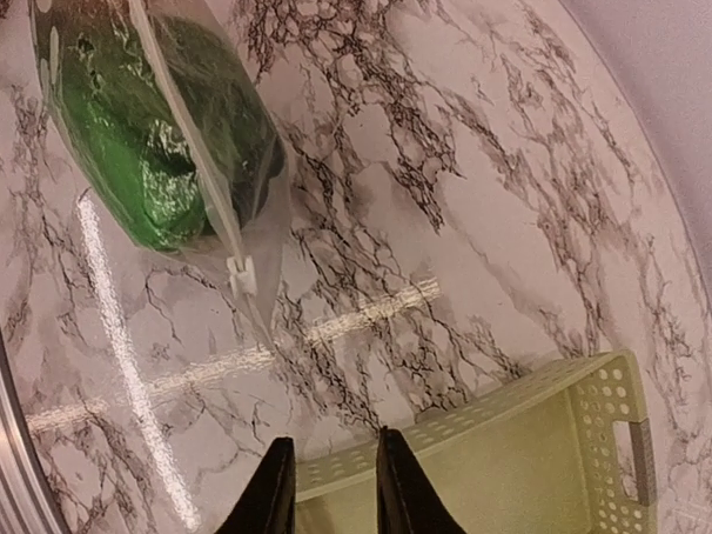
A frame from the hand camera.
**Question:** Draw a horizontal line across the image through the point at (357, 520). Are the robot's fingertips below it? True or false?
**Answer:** False.

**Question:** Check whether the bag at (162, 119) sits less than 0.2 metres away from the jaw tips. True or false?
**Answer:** True.

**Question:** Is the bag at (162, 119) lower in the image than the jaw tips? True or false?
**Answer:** False.

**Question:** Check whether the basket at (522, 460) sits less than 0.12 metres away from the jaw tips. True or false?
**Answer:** False.

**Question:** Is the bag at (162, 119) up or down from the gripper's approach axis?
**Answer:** Up.

